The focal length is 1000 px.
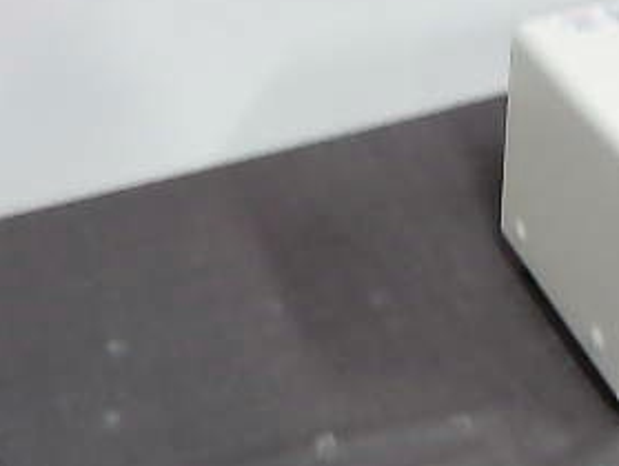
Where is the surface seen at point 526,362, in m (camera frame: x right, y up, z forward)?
(0.152, -0.091, 0.691)

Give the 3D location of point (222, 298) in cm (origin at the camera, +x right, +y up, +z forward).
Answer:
(-6.6, -5.0, 77.4)

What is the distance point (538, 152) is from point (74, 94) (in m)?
0.380

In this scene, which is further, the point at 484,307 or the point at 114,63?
the point at 114,63

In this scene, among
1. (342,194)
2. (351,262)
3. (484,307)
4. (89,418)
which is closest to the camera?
(89,418)

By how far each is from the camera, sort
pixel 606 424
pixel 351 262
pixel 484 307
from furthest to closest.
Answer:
pixel 351 262
pixel 484 307
pixel 606 424

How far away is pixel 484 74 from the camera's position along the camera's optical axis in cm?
94.6

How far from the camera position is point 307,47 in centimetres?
87.3

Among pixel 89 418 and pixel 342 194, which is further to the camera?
pixel 342 194

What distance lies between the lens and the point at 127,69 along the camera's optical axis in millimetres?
832

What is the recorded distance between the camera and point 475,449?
0.638 metres

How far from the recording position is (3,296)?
79.9cm

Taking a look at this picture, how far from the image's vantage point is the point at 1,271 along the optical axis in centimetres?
82.1

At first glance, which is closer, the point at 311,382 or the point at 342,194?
the point at 311,382

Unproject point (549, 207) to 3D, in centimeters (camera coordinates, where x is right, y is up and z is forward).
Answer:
(16.0, 1.8, 66.5)

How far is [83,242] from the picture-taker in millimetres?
842

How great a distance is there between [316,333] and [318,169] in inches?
8.04

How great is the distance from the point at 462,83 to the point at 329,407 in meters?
0.392

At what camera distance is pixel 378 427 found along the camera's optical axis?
0.661m

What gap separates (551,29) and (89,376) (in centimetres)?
39.3

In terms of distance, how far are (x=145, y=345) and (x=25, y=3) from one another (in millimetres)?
263

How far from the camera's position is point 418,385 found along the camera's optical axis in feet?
2.254

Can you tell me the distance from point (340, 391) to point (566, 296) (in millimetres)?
168
